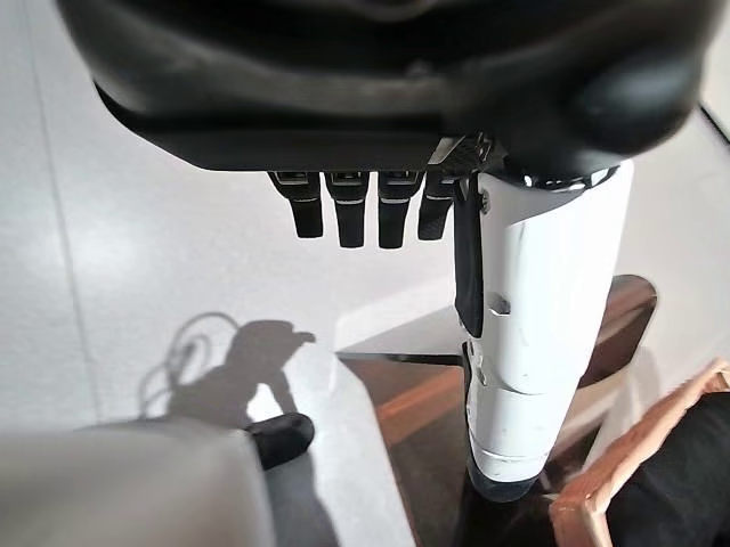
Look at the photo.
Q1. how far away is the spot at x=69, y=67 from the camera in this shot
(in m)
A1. That's 0.662 m.

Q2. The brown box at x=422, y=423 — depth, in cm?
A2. That's 66.5 cm.

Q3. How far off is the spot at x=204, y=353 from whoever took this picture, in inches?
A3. About 23.2 in.

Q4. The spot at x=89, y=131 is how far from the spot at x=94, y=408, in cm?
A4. Close to 46.1 cm.

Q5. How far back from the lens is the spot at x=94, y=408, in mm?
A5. 526 mm from the camera.

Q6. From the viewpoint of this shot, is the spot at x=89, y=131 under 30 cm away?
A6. No

